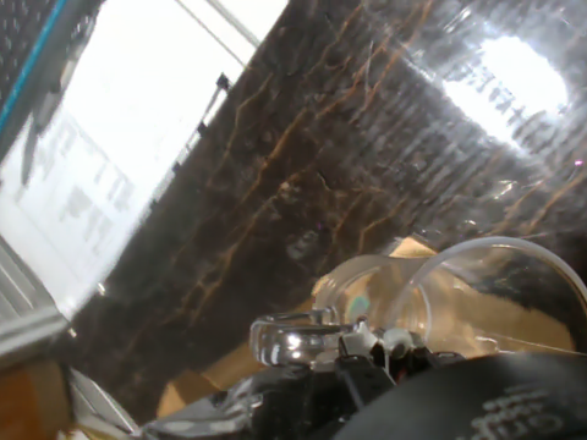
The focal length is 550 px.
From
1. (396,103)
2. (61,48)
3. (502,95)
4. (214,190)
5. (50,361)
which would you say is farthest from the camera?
(50,361)

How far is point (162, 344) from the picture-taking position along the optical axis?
53.6cm

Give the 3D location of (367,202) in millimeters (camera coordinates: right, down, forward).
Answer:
(57, -14, 429)

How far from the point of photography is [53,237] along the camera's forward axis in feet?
1.908

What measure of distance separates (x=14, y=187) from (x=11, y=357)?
0.184 m

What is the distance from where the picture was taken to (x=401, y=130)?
411 millimetres

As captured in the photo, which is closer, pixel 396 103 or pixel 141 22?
pixel 396 103

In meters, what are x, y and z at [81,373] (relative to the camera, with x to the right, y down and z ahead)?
(-0.225, 0.163, 0.584)

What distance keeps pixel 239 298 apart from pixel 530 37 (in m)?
0.305

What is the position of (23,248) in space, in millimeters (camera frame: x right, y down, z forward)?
(-295, 31, 602)

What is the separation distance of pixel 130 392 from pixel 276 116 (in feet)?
1.054

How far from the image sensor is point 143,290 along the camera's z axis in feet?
1.761

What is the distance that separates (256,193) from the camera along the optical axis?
47.0 cm

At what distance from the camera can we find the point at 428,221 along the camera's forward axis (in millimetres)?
411

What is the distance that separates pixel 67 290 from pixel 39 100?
0.641 ft

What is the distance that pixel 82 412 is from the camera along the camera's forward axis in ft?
1.966

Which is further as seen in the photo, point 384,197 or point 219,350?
point 219,350

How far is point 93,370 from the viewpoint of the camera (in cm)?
57.8

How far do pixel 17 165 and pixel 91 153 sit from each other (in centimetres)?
10.2

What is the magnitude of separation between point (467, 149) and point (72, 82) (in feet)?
1.250

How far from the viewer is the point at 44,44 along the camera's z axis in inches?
20.19

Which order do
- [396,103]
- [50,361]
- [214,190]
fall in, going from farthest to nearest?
[50,361] > [214,190] > [396,103]
